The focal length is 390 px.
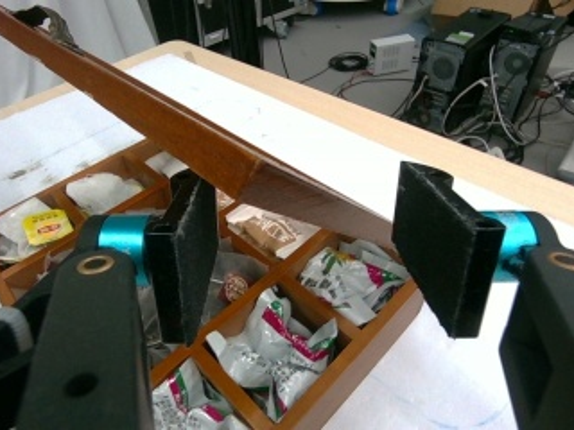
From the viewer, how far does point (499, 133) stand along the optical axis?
4.861ft

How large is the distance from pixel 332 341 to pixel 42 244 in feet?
0.66

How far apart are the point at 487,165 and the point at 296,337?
0.29 meters

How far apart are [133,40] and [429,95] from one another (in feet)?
4.53

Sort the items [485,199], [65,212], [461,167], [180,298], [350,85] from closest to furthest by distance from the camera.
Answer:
1. [180,298]
2. [65,212]
3. [485,199]
4. [461,167]
5. [350,85]

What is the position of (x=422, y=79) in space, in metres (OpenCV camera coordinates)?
(0.512, -0.513, 1.486)

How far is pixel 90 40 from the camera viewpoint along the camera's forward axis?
1738mm

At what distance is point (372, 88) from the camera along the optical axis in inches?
75.20

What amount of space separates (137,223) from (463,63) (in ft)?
4.97

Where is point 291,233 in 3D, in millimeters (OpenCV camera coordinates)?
(3, 12, 254)

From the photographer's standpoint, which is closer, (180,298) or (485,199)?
(180,298)

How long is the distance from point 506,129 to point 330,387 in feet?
4.94

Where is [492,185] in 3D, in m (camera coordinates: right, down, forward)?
(0.190, -0.027, 0.366)

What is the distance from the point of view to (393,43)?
186.9 cm

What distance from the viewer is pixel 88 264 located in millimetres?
71

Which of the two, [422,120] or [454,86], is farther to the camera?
[422,120]

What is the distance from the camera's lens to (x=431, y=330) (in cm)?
25.7

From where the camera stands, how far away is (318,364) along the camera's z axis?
0.20 metres

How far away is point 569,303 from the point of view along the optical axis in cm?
6.2

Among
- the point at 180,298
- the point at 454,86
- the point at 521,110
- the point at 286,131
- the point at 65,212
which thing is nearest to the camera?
the point at 180,298

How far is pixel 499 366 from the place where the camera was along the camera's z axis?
238 millimetres

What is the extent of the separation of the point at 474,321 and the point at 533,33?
1.63m

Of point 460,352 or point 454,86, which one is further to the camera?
point 454,86
